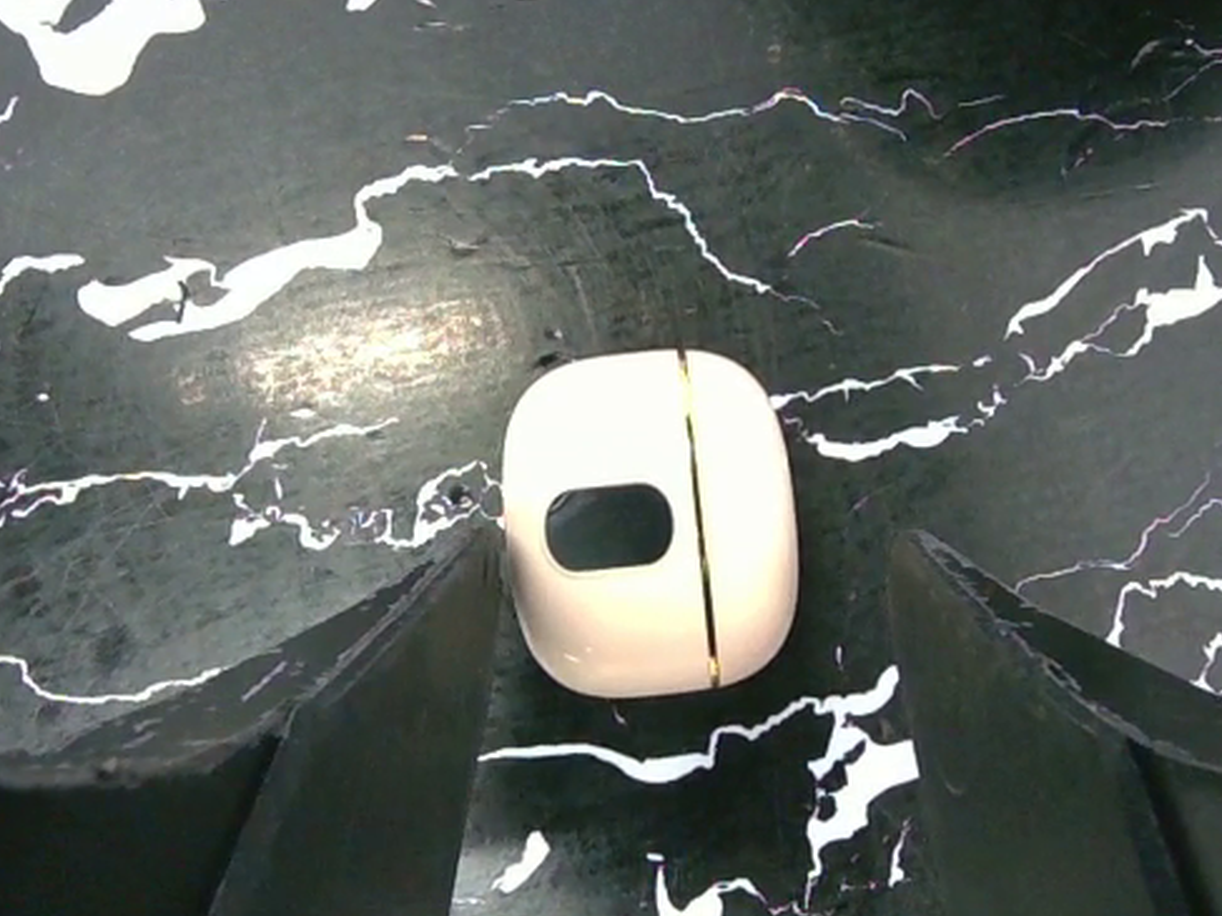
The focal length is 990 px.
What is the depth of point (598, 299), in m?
0.17
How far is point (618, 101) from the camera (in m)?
0.18
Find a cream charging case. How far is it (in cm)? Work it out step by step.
Pixel: (651, 530)
Endpoints: (631, 353), (669, 693)
Span in the image = √((669 − 631)² + (693 − 353)²) = 342 px
True span ≈ 5.2 cm
Distance from the camera = focal length × true span ÷ span in the image = 990 × 5.2 ÷ 342 = 15.1 cm
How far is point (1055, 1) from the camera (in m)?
0.18
